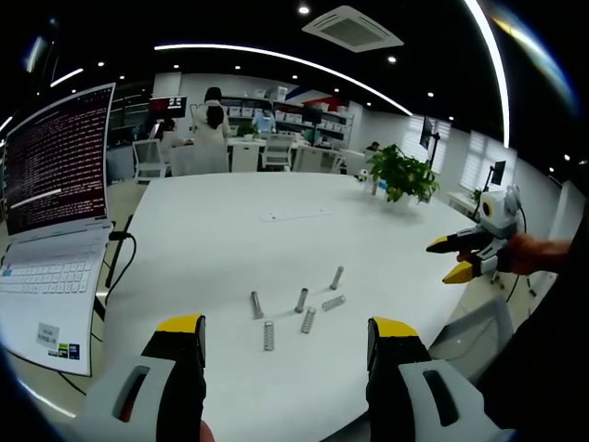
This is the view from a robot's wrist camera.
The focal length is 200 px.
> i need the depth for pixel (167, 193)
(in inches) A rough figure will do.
29 in
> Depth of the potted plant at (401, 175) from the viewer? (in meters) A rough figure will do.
0.81 m
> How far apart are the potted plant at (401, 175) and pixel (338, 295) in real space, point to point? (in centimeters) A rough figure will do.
70 cm
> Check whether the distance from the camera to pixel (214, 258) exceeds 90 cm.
no
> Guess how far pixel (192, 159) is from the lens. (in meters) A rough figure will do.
1.11 m
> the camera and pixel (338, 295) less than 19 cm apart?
no
